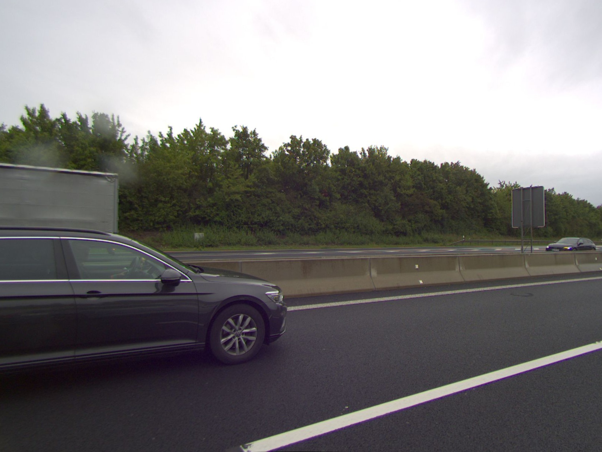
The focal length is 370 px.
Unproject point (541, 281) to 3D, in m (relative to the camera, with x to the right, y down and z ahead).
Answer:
(7.15, 1.58, 10.94)

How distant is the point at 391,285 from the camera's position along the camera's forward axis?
9675 millimetres

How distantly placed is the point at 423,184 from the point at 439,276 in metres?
46.8

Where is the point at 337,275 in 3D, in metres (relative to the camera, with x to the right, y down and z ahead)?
(0.89, 1.15, 8.99)

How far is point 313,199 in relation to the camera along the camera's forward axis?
137 feet

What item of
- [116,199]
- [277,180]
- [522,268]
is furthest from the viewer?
[277,180]

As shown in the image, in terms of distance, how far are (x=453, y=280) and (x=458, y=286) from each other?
1.17 metres

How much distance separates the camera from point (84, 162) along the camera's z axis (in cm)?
3115

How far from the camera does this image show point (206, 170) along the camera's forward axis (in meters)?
42.2

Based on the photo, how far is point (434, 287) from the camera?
959 cm

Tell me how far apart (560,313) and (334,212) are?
3684cm

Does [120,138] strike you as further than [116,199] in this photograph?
Yes

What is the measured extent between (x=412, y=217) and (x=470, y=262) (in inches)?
1621

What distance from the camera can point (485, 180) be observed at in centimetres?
6352

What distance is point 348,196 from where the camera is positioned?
155 ft

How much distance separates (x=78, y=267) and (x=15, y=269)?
1451mm

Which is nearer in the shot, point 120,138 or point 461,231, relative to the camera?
point 120,138

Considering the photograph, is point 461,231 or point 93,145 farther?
point 461,231

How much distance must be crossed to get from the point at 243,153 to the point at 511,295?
33508 millimetres

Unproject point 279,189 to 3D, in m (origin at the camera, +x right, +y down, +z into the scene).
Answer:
(-2.62, -4.31, 45.38)

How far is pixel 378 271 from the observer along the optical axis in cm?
974

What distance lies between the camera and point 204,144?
36.7 m

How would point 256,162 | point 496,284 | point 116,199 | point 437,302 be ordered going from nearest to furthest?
1. point 437,302
2. point 496,284
3. point 116,199
4. point 256,162
